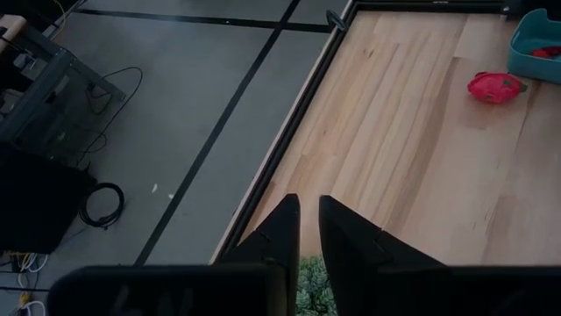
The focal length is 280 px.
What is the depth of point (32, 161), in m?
1.801
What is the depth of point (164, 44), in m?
2.673
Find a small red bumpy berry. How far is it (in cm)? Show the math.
Pixel: (495, 88)
Endpoints: (496, 104), (498, 73)
Span in the image = √((498 − 496)² + (104 − 73)²) = 31 px
Physical span ≈ 5.2 cm
Depth = focal length × physical span ÷ span in the image = 280 × 5.2 ÷ 31 = 47.0 cm
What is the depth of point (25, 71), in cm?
241.0
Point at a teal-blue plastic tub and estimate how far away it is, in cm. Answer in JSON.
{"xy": [536, 34], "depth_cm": 50.8}
